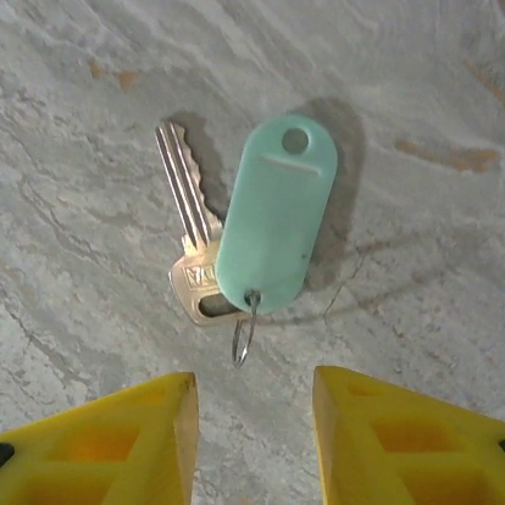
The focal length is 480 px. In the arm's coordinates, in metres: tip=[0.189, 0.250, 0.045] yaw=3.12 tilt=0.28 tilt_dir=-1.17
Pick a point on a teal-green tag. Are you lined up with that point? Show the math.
Teal-green tag: at (288, 166)
Where the gripper would land: (268, 327)
Offset right in the picture ≈ 0.005 m
Offset up in the picture ≈ 0.042 m
Picture right, in the arm's axes = (cos(yaw), sin(yaw)) = (cos(3.12), sin(3.12)) = (-1.000, 0.022)
Picture up, in the arm's axes = (-sin(yaw), cos(yaw)) = (-0.022, -1.000)
Move = offset right × picture right + offset up × picture up = 0.005 × (-1.000, 0.022) + 0.042 × (-0.022, -1.000) = (-0.006, -0.042) m
New position = tip + move = (0.189, 0.250) + (-0.006, -0.042) = (0.183, 0.208) m
Distance to move = √((-0.006)² + (-0.042)²) = 0.042 m
Lined up (within 0.02 m)? 0.042 ≥ 0.02, so no
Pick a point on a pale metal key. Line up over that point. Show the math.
Pale metal key: at (193, 273)
Where the gripper would land: (268, 327)
Offset right in the picture ≈ -0.018 m
Offset up in the picture ≈ 0.016 m
Picture right, in the arm's axes = (cos(yaw), sin(yaw)) = (cos(3.12), sin(3.12)) = (-1.000, 0.022)
Picture up, in the arm's axes = (-sin(yaw), cos(yaw)) = (-0.022, -1.000)
Move = offset right × picture right + offset up × picture up = -0.018 × (-1.000, 0.022) + 0.016 × (-0.022, -1.000) = (0.018, -0.016) m
New position = tip + move = (0.189, 0.250) + (0.018, -0.016) = (0.207, 0.234) m
Distance to move = √(0.018² + (-0.016)²) = 0.024 m
Lined up to begin with (within 0.02 m)? 0.024 ≥ 0.02, so no
